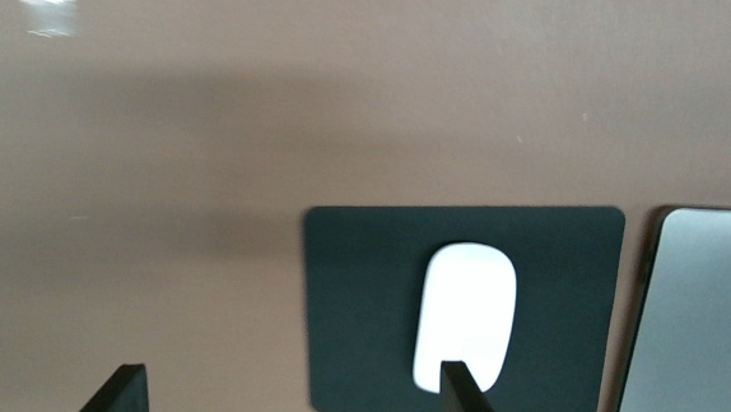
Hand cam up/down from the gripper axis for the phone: Down.
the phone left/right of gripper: Right.
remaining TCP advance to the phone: 17 centimetres.
